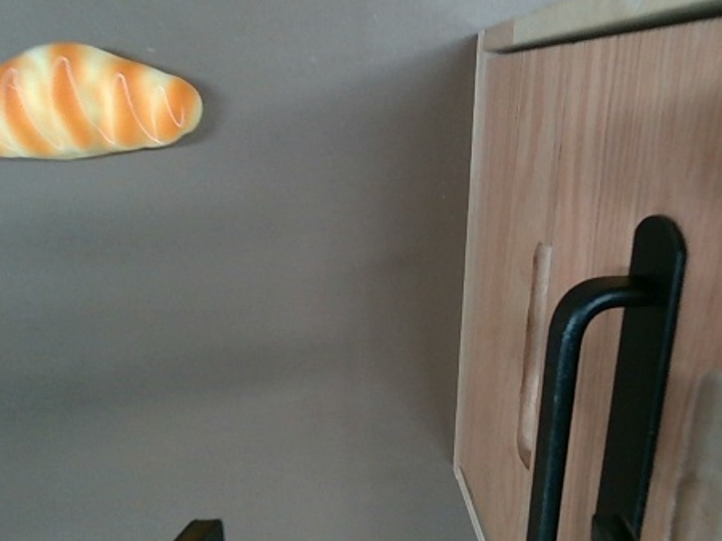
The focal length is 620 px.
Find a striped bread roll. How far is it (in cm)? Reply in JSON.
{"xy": [69, 98], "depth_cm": 34.6}
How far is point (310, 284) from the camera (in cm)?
44.1
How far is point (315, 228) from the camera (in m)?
0.43
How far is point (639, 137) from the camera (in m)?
0.21
